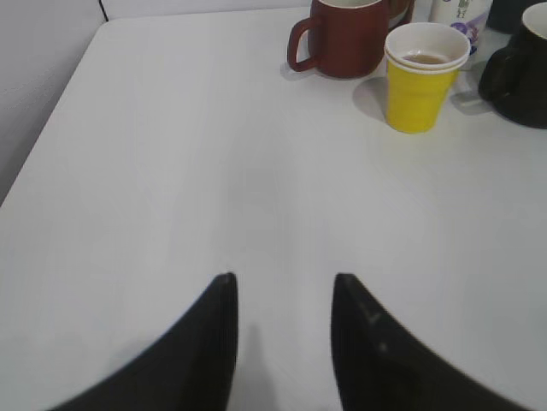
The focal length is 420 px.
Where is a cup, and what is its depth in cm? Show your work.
Pixel: (426, 53)
Edges: (427, 23), (427, 129)
Span in the image = 129 - 23 = 106 px
Real span ≈ 9.6 cm
Distance from the camera = focal length * real span / span in the image = 420 * 9.6 / 106 = 38.0 cm
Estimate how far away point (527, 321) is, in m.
0.280
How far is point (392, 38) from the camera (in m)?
0.384
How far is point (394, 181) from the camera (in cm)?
37.0
